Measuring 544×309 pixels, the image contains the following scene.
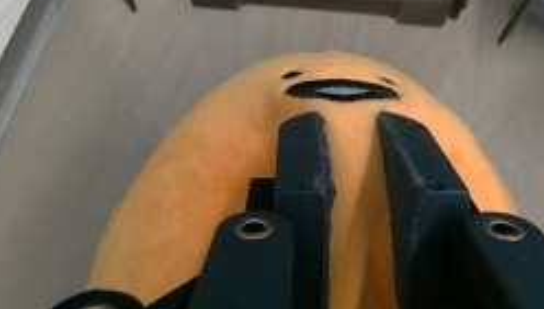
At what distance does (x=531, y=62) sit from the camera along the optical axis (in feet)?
0.478

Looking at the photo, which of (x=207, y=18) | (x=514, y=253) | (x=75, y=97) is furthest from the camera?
(x=207, y=18)

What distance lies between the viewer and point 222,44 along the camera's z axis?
0.605 ft

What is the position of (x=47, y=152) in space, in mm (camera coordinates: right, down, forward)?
(-63, -1, 140)

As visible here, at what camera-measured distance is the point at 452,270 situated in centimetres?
7.5

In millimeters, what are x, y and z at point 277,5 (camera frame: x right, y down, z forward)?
(2, -53, 167)

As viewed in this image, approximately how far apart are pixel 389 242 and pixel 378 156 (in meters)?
0.017

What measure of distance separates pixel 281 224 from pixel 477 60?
12.6 centimetres

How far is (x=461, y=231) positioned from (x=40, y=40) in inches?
4.67

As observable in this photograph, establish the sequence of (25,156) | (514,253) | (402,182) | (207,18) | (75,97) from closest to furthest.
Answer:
1. (514,253)
2. (402,182)
3. (25,156)
4. (75,97)
5. (207,18)

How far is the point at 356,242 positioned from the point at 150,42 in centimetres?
12.1

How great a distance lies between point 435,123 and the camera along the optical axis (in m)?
0.106

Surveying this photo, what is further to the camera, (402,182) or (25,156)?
(25,156)

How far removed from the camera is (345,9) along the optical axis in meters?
0.165

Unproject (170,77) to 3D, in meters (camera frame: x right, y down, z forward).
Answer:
(-0.041, -0.031, 0.194)

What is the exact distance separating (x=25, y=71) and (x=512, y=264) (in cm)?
12.2

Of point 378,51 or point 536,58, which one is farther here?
point 378,51

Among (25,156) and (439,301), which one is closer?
(439,301)

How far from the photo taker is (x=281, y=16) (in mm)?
172

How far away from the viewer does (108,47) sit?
0.539 ft

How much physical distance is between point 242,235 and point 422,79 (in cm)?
13.7

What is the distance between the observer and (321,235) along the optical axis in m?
0.078

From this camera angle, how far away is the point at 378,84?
0.116 meters
